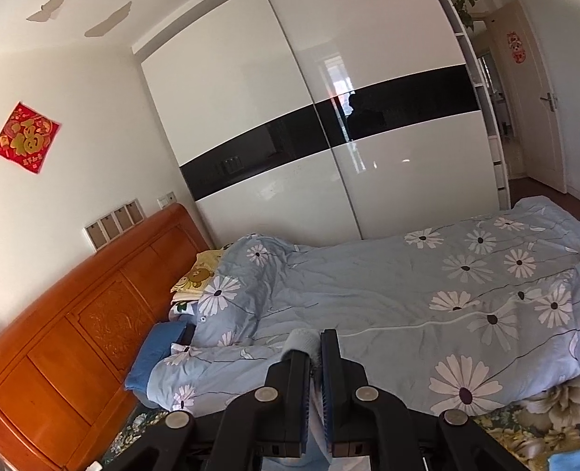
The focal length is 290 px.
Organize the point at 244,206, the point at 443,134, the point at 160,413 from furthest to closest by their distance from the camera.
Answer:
the point at 244,206, the point at 443,134, the point at 160,413

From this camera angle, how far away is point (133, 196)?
1.568m

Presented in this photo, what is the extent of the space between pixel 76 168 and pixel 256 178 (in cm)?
112.7

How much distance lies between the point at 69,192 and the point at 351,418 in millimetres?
1661

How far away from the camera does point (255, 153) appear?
5.789 feet

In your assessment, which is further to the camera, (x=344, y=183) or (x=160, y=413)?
(x=344, y=183)

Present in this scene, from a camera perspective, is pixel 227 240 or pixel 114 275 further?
pixel 227 240

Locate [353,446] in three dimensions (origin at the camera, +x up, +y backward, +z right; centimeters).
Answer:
(-6.3, -6.8, 1.8)

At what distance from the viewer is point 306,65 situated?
145.3 centimetres

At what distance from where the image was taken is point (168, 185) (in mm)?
1848

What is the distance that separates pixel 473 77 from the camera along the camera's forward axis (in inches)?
47.80

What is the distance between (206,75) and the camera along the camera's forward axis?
1.625 m

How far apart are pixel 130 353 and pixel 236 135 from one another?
1.397 meters

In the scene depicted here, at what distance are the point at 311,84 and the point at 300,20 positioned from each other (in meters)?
0.427

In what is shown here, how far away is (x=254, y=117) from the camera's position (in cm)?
166.5

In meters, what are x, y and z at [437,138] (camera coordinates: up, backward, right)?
(0.561, -1.402, 0.814)

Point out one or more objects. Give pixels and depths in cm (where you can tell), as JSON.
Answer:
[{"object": "wardrobe", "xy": [329, 119], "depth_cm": 155.2}, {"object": "blue daisy-print quilt", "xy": [399, 287]}, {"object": "wooden headboard", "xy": [72, 329], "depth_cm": 89.5}]

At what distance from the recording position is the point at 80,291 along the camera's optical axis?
3.259ft
